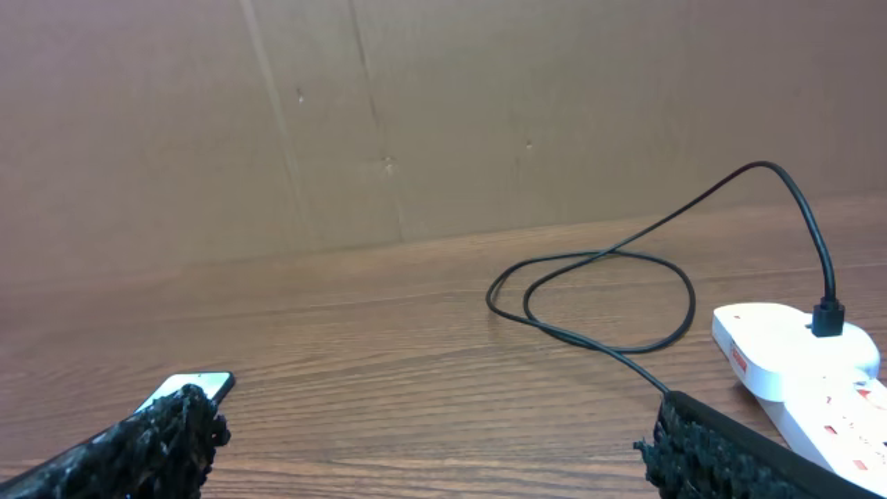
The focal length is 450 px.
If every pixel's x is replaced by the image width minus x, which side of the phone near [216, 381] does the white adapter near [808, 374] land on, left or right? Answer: left
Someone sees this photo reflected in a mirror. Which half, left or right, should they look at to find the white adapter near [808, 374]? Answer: left
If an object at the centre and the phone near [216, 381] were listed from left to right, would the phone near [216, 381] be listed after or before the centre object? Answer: before
